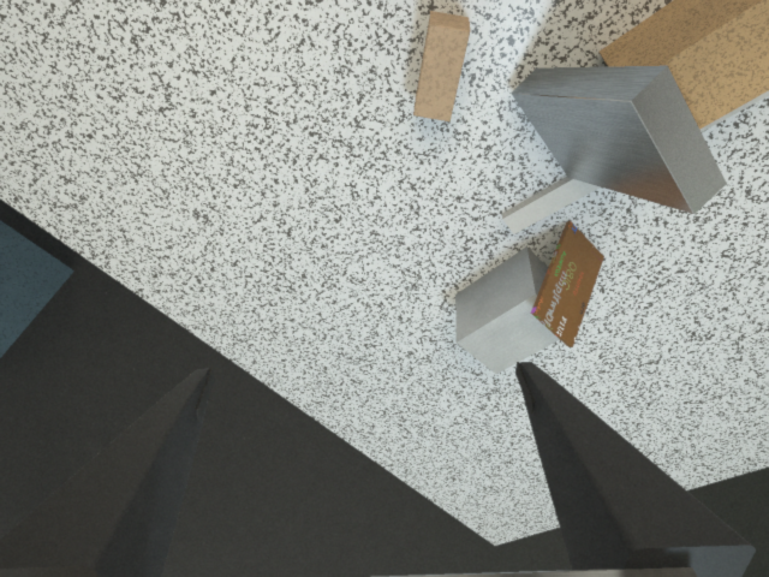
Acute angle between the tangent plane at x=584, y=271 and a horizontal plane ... 59 degrees
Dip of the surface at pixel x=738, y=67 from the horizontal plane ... 0 degrees
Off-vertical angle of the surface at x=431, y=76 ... 90 degrees
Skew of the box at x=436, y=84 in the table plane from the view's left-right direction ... 82 degrees
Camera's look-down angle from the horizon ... 50 degrees
